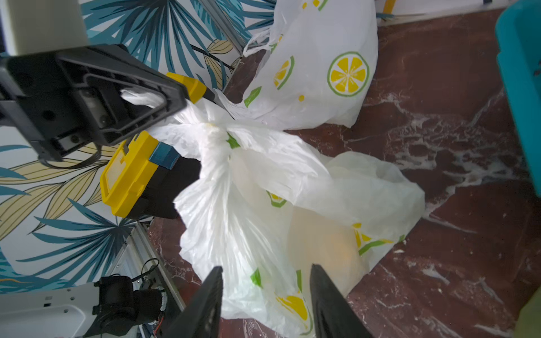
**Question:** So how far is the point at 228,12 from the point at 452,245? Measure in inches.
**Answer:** ~31.5 in

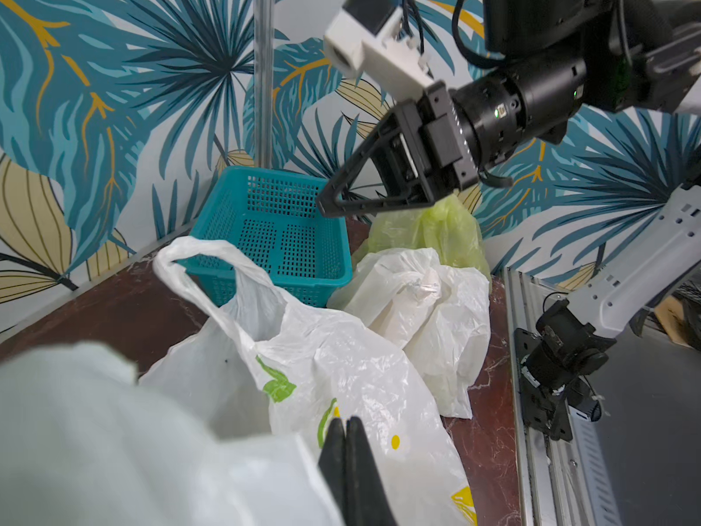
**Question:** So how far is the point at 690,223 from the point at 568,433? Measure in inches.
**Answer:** ~12.5 in

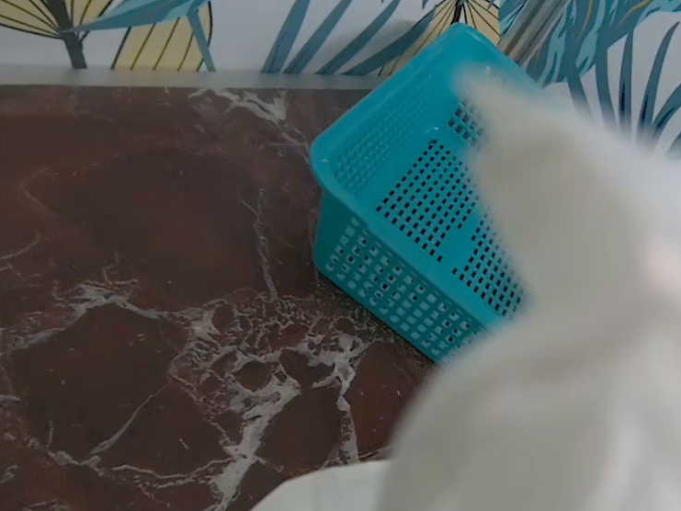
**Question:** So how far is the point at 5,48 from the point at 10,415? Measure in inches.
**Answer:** ~11.0 in

